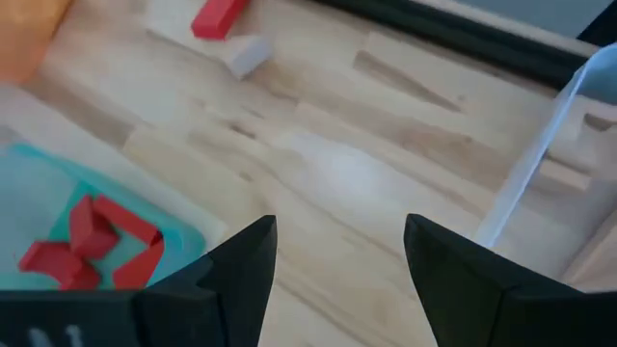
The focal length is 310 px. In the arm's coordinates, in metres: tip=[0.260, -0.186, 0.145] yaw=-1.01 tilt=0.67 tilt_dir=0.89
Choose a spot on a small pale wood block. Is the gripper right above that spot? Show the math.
Small pale wood block: at (249, 54)
Going straight down, the gripper lands at: (373, 246)
Error right in the picture ≈ -0.102 m
Error up in the picture ≈ 0.172 m
Picture right, in the arm's axes = (cos(yaw), sin(yaw)) = (cos(-1.01), sin(-1.01)) = (0.532, -0.847)
Picture up, in the arm's axes = (-sin(yaw), cos(yaw)) = (0.847, 0.532)
Move = error right * picture right + error up * picture up = -0.102 * (0.532, -0.847) + 0.172 * (0.847, 0.532) = (0.091, 0.178) m
New position = tip + move = (0.260, -0.186) + (0.091, 0.178) = (0.351, -0.008) m
Length of the move = sqrt(0.091^2 + 0.178^2) = 0.200 m
Lined up (within 0.02 m)? 0.200 >= 0.02, so no
